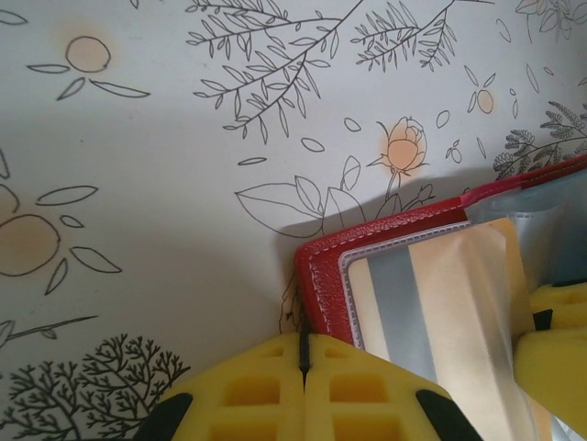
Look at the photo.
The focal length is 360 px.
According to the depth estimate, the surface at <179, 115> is 3.4 inches from the camera.
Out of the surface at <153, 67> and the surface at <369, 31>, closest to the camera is the surface at <153, 67>.
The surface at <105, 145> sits 3.1 inches from the camera.
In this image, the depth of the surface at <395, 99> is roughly 4.6 inches.
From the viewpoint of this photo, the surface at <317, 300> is 3.6 inches away.
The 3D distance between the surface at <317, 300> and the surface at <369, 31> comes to 3.3 inches.
